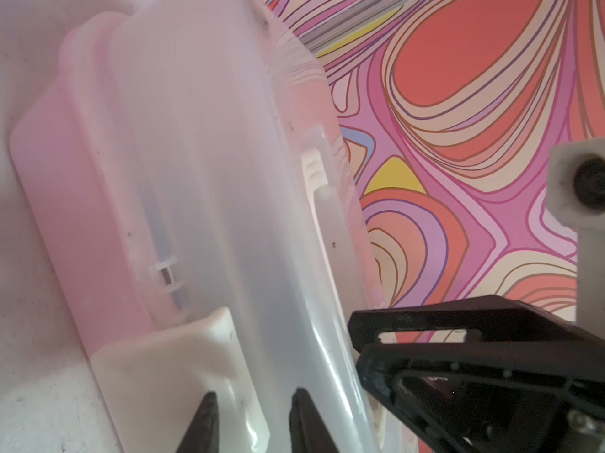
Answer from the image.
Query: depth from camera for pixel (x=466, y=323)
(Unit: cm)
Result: About 15.6 centimetres.
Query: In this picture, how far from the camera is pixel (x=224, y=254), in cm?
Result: Approximately 10.2 centimetres.
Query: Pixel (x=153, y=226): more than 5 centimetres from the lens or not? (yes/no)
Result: Yes.
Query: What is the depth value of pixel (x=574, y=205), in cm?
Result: Looks like 14.8 centimetres.
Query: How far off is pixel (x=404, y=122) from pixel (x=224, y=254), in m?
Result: Straight line: 0.650 metres.
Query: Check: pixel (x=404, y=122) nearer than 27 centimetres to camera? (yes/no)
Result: No.
